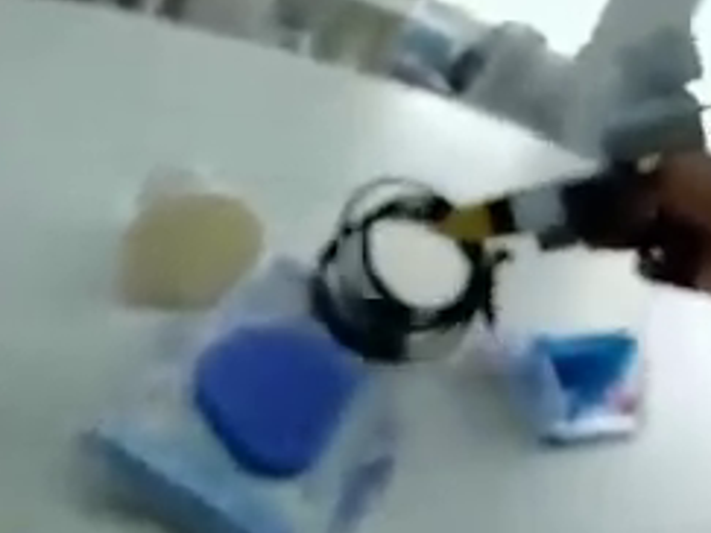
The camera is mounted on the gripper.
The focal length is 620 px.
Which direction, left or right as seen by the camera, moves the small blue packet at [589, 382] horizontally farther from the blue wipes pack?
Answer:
right
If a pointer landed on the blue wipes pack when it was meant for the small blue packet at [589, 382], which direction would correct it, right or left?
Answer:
right
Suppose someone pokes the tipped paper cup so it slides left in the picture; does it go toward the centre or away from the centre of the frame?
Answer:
away from the centre
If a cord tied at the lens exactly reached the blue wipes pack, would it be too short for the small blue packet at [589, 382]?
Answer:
yes
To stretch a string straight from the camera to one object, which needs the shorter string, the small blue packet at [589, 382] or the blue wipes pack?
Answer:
the blue wipes pack
